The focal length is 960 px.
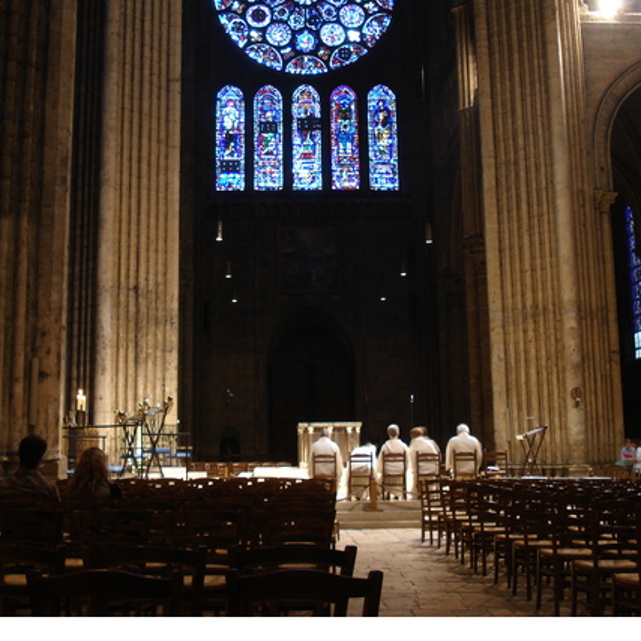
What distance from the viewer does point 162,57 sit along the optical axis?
898 inches

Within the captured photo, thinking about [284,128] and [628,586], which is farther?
[284,128]

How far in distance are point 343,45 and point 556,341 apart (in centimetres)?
2010

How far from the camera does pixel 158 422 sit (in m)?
21.1

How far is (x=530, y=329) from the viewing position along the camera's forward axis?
20.2m

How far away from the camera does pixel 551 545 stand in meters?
6.63

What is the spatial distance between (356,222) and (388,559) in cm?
2687

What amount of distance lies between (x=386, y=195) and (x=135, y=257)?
15836 millimetres

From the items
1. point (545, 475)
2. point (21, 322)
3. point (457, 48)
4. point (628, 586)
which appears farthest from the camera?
point (457, 48)

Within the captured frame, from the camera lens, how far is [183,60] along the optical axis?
3387 centimetres

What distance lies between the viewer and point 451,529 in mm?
9971

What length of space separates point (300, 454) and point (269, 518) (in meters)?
15.2

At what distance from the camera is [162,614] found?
4683 millimetres

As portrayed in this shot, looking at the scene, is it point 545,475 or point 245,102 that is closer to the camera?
point 545,475

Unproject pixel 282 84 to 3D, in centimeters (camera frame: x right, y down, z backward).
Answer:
(-142, -893, -3584)

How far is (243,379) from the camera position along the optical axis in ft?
115

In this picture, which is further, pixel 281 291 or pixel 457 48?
pixel 281 291

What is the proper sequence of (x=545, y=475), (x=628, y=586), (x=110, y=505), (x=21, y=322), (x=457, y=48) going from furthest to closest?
1. (x=457, y=48)
2. (x=545, y=475)
3. (x=21, y=322)
4. (x=110, y=505)
5. (x=628, y=586)

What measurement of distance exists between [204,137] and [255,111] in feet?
7.46

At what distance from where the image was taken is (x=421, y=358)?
1370 inches

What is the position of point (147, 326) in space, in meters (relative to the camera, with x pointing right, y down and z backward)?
(-3.90, 0.14, -21.54)

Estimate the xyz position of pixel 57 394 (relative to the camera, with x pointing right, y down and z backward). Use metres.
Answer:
(-3.37, 0.94, -12.21)

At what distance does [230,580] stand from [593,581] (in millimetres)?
3046
